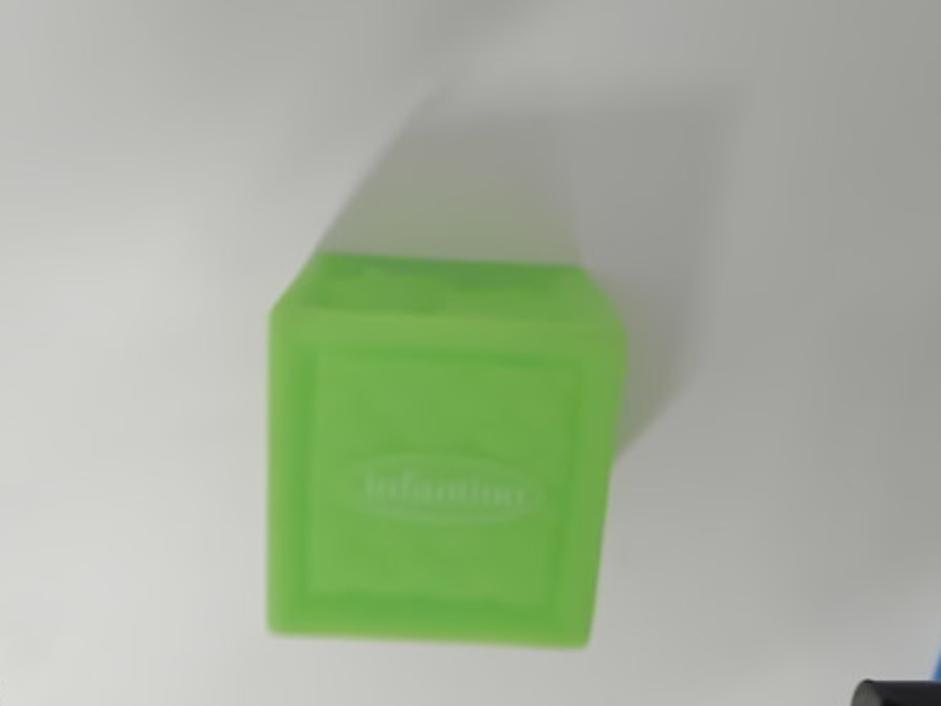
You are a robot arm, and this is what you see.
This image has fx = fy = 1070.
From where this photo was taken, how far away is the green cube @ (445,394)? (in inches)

It's about 6.5 inches away.

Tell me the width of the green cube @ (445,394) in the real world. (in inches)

My estimate is 2.1 inches.

